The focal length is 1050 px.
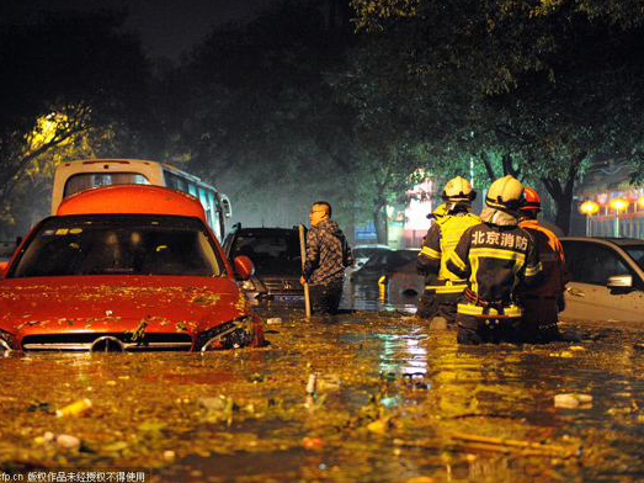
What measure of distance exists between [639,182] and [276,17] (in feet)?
83.2

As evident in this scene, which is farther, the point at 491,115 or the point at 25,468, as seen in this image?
the point at 491,115

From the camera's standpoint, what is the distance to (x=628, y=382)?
23.8 ft

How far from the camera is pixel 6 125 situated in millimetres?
40561

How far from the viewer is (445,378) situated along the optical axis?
7136 mm

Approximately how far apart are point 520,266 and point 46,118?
38421mm

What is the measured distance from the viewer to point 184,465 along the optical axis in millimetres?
4555

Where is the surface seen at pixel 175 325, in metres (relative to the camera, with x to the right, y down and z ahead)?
(-1.02, 0.59, 7.31)

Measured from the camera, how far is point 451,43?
17.3 meters

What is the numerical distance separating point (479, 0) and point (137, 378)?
11.6 metres

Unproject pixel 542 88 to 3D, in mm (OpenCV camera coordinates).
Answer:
(4048, -2816, 19280)

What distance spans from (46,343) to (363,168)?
4209cm

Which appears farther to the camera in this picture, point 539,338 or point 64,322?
point 539,338

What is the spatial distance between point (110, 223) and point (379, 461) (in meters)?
5.21

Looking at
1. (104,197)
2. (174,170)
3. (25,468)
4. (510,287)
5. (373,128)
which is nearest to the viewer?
(25,468)

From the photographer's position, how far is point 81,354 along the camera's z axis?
23.6 feet

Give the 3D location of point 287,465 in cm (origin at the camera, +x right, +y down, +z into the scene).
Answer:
(-15, 98, 460)

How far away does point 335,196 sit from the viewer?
58068mm

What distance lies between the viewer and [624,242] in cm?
1361

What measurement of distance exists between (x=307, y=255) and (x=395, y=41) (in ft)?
64.3

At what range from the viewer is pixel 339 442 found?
16.6ft

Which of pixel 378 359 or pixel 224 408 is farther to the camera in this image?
pixel 378 359

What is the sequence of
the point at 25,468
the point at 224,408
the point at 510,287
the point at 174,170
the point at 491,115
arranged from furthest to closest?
the point at 491,115 > the point at 174,170 > the point at 510,287 > the point at 224,408 > the point at 25,468
